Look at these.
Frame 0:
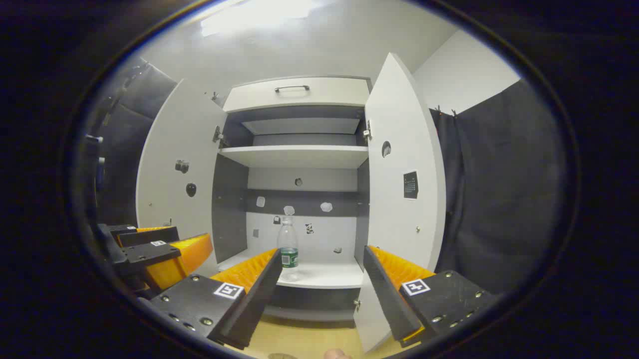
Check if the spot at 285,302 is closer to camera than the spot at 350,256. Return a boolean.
true

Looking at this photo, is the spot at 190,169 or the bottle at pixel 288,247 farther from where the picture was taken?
the bottle at pixel 288,247

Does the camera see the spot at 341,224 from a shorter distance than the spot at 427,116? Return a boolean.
false

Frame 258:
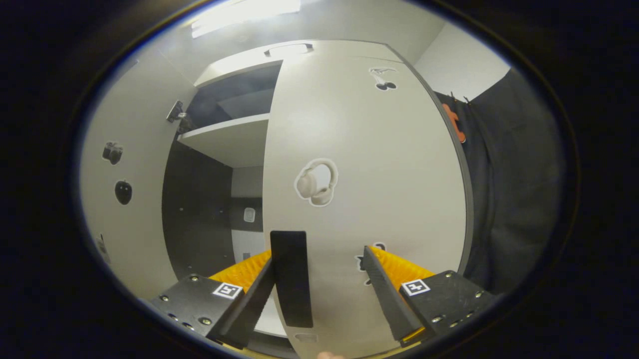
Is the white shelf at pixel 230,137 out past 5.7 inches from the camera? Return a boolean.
true

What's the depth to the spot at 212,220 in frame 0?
15.9 inches

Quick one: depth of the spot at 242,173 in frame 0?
24.7 inches

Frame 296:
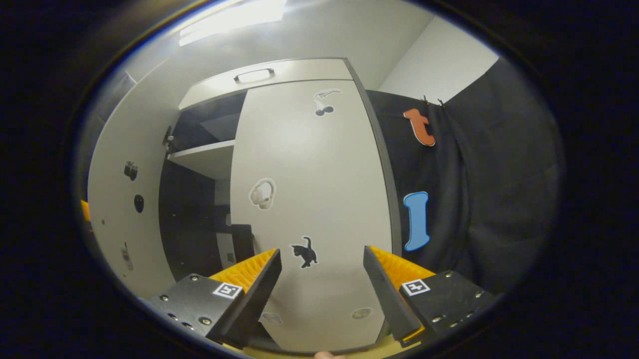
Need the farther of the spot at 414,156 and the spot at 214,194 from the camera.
the spot at 414,156

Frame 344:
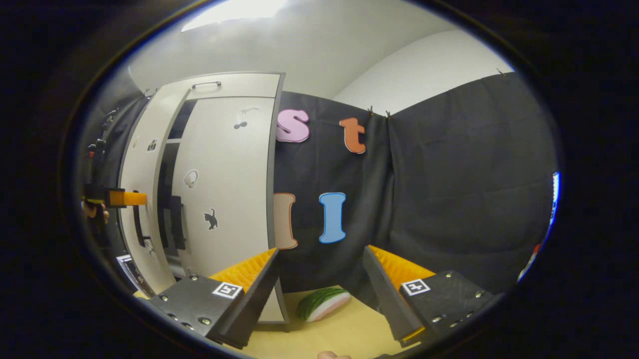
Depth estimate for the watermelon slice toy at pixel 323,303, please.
20.5 inches

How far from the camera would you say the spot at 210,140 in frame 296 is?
18.6 inches

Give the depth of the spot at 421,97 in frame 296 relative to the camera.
31.6 inches

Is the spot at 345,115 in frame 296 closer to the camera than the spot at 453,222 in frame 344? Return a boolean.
true

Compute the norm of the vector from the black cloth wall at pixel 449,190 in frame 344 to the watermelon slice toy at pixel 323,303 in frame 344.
32.8 inches

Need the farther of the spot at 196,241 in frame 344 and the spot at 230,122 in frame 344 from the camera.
the spot at 230,122 in frame 344

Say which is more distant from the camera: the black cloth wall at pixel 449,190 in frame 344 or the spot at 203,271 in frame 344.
the black cloth wall at pixel 449,190 in frame 344

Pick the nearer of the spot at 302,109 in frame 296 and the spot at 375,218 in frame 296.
the spot at 375,218 in frame 296

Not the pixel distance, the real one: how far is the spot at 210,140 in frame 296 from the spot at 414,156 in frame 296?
34.9 inches

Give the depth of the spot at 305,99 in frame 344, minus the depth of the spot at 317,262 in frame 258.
28.2 inches

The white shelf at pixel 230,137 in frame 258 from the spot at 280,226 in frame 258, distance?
9.6 inches

